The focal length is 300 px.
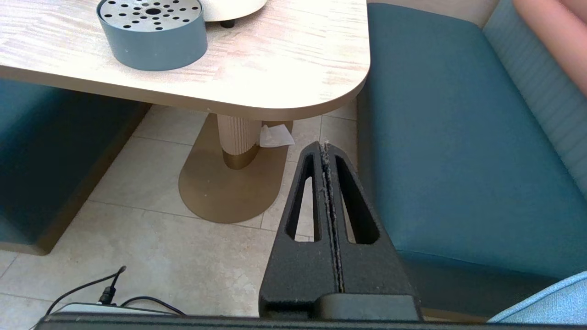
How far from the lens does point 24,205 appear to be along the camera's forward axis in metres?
0.756

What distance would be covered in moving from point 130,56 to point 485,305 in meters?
0.885

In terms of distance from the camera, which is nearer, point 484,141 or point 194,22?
point 194,22

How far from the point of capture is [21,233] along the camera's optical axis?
777 millimetres

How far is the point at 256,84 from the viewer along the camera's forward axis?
35.4 centimetres

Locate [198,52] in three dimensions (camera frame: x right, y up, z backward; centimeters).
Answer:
(-12.0, 14.2, -37.4)

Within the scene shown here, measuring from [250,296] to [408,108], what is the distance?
0.707 metres

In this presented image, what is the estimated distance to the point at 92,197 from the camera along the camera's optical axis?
1.026m

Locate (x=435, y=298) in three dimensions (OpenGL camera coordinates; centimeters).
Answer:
(35.0, -32.7, -71.9)

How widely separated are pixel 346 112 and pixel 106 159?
1.028 meters

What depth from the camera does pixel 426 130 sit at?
768 mm

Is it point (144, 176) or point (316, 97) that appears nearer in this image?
point (316, 97)

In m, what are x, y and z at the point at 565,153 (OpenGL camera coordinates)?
(0.719, 0.030, -0.772)

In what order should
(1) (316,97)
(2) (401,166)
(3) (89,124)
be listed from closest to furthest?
(1) (316,97)
(2) (401,166)
(3) (89,124)

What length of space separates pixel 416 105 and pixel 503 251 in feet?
1.418

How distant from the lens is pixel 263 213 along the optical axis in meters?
1.046

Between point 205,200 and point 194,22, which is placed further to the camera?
point 205,200

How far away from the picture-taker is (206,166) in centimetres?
115.1

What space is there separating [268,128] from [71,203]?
71.8 centimetres

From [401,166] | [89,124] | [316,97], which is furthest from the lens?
[89,124]

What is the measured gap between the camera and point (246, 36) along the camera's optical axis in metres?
0.427

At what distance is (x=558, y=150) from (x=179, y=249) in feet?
3.717

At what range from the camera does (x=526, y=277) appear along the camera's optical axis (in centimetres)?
57.1
